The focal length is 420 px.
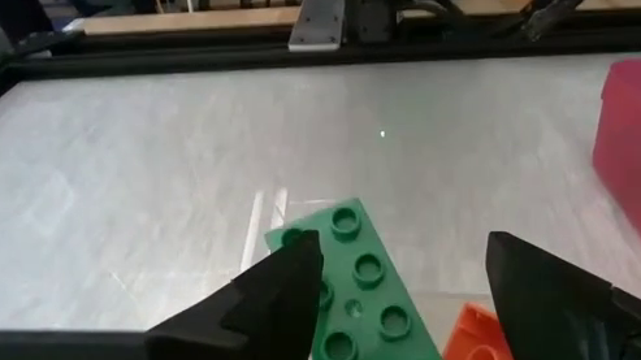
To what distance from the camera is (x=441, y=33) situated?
402 mm

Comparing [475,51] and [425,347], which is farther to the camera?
[475,51]

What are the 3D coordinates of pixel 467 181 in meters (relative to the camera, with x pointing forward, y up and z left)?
(0.275, -0.001, -0.099)

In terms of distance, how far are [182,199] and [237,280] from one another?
0.228 metres

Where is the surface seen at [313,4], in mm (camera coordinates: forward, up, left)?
(475, 198, 6)

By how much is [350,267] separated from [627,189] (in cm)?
21.1

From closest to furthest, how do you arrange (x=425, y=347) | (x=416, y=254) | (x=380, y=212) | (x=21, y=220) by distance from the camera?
1. (x=425, y=347)
2. (x=416, y=254)
3. (x=380, y=212)
4. (x=21, y=220)

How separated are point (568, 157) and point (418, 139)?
107 mm

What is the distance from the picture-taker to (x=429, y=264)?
23.0cm

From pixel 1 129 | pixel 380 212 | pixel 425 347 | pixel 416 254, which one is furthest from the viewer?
pixel 1 129

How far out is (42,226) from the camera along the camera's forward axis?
0.940 feet

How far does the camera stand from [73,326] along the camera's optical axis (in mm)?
228

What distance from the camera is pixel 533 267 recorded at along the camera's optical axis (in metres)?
0.076

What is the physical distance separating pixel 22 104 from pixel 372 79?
325 millimetres

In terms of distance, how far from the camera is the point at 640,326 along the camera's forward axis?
0.180 ft

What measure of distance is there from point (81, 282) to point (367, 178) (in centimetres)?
18.1

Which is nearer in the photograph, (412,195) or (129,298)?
(129,298)

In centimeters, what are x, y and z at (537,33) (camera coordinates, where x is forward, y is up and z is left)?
(37.2, 13.7, -20.2)

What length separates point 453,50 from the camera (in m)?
0.390

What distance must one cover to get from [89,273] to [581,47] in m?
0.441

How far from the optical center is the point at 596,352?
0.058 m

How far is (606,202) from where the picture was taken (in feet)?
0.812
